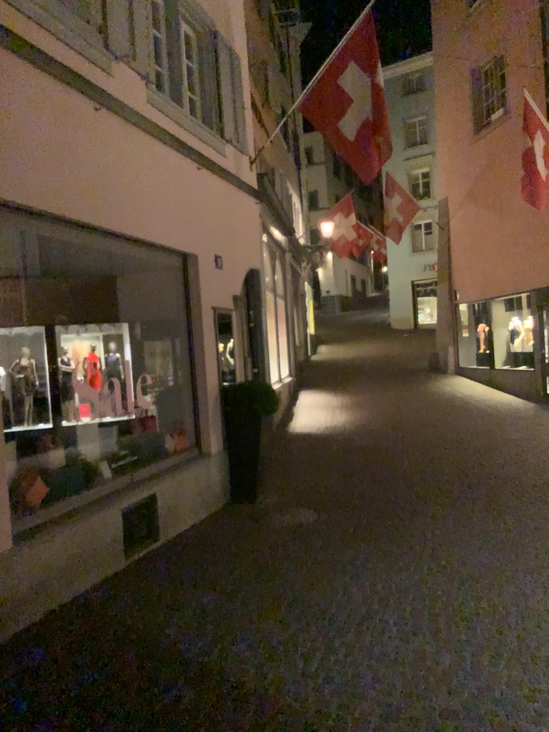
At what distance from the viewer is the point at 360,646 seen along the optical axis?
3.58 meters

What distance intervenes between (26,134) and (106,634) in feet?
10.4

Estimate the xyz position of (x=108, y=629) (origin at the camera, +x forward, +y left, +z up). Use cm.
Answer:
(371, 100, -164)

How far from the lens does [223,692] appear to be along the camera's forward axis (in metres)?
3.06

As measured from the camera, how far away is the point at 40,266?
4.68 meters

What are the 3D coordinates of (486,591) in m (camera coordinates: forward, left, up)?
(4.43, -1.54, -1.69)

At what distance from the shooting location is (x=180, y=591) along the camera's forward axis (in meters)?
4.28

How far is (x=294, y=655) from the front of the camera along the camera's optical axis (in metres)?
3.45

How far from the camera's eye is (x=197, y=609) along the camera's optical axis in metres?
4.02

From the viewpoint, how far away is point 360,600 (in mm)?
4203

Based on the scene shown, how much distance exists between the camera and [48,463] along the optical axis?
4.58 meters

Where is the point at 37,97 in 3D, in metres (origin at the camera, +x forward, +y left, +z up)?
(4.11, 1.58, 1.75)

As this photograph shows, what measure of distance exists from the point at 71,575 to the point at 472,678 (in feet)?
8.66

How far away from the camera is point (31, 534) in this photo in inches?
154
